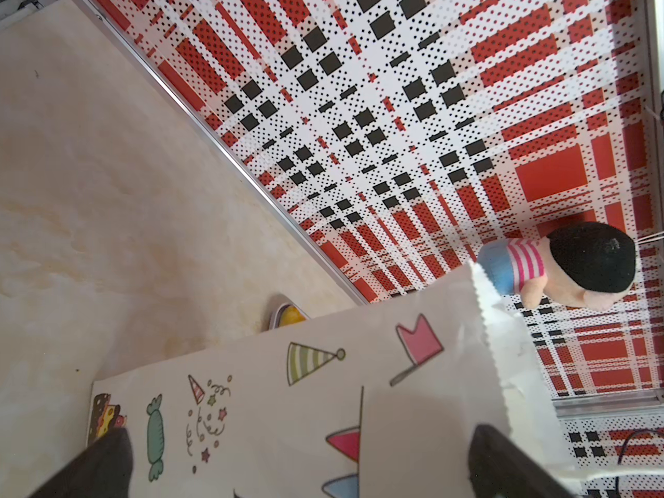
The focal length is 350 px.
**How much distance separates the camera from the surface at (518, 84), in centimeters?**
I'd estimate 41.4 centimeters.

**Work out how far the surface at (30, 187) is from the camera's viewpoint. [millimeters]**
It's about 246 millimeters away.

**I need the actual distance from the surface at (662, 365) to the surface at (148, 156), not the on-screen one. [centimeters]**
100.9 centimeters or so.

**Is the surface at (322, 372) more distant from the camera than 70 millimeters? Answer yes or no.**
Yes.

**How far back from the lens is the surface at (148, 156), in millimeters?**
The camera is 350 millimeters from the surface at (148, 156).

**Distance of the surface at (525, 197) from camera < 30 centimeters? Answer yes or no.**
No.

